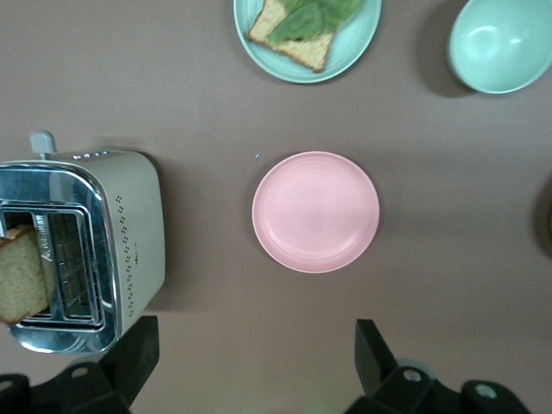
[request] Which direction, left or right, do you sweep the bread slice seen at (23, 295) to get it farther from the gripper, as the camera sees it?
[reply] Left
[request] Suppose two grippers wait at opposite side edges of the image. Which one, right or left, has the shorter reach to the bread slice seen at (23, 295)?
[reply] Left
